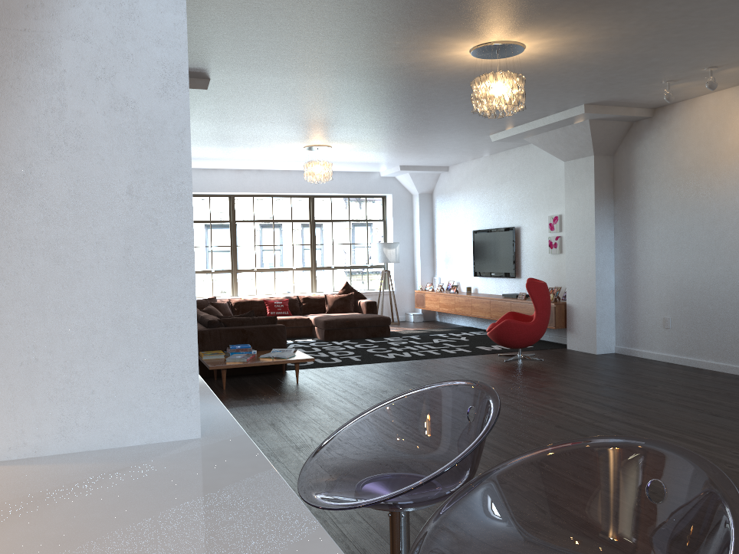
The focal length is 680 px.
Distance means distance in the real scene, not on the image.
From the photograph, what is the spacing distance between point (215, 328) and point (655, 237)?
5.29 meters

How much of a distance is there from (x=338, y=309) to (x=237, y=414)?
19.9 feet

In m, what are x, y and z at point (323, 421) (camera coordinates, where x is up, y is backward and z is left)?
(-1.18, -5.55, 0.38)

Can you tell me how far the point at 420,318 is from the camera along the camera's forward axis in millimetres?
13460

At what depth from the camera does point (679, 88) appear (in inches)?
278

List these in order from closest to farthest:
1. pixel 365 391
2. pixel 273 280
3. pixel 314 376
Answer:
pixel 365 391, pixel 314 376, pixel 273 280

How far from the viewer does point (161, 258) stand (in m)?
1.80

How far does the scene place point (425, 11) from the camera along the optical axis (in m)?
4.63

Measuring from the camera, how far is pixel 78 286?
5.66 ft

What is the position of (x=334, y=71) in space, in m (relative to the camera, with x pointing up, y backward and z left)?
(1.83, -6.07, 0.31)

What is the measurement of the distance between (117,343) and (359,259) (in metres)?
12.0

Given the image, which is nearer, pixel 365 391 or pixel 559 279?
pixel 365 391

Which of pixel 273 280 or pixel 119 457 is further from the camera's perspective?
pixel 273 280

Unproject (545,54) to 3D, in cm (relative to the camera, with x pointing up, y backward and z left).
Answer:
(187, -570, -147)

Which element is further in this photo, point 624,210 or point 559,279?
point 559,279

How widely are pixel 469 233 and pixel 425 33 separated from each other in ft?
24.3

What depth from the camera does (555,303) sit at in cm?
933

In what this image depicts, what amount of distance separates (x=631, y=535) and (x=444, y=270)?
12137 millimetres

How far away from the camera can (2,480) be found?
152 centimetres

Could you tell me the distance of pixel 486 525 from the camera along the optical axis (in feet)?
4.08

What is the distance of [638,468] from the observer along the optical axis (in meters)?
1.17

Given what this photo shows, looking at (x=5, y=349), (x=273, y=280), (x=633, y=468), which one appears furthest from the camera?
(x=273, y=280)

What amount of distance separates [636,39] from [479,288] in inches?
274
